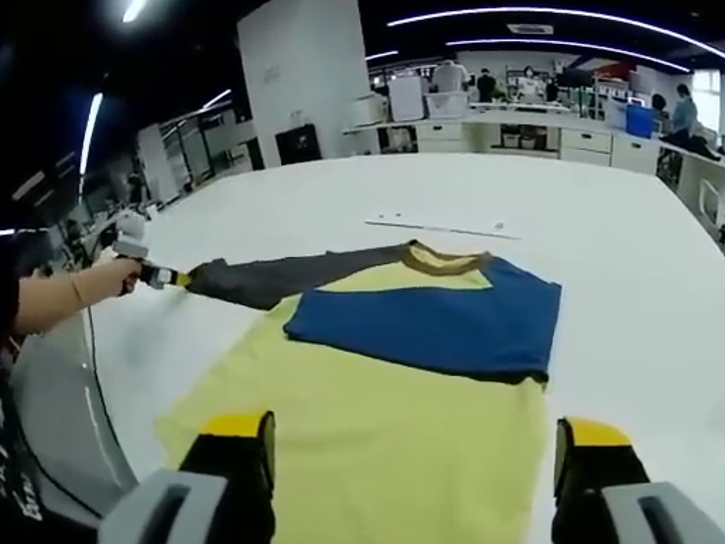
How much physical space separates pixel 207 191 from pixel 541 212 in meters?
1.68

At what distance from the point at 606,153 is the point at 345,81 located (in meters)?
2.65

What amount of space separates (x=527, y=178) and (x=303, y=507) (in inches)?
31.25

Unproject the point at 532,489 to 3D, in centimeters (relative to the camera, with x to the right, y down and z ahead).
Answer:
(11.3, 15.5, 14.3)

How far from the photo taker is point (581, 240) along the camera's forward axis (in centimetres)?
38.1

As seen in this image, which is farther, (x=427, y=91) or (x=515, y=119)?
(x=427, y=91)

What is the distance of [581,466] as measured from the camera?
2.10 inches

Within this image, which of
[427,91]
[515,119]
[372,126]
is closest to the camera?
[515,119]

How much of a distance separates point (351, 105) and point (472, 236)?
8.071 ft

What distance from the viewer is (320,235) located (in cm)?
58.0

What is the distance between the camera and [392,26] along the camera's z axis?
4.11 m

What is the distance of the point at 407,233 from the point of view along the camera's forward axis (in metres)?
0.51

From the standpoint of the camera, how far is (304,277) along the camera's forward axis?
44.7cm

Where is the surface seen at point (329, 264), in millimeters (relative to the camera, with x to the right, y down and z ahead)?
(-51, -11, 465)

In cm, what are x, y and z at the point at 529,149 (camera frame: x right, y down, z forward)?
(241.4, -188.6, 367.2)

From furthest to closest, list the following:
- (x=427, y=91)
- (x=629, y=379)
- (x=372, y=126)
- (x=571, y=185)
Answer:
(x=372, y=126), (x=427, y=91), (x=571, y=185), (x=629, y=379)

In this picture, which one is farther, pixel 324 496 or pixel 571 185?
pixel 571 185

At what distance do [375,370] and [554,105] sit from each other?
5.71m

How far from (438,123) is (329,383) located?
2278mm

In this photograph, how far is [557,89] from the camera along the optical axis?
3.85m

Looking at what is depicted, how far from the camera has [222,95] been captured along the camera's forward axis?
4.64m

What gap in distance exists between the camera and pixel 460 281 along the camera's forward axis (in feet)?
1.18

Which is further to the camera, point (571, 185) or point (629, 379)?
point (571, 185)
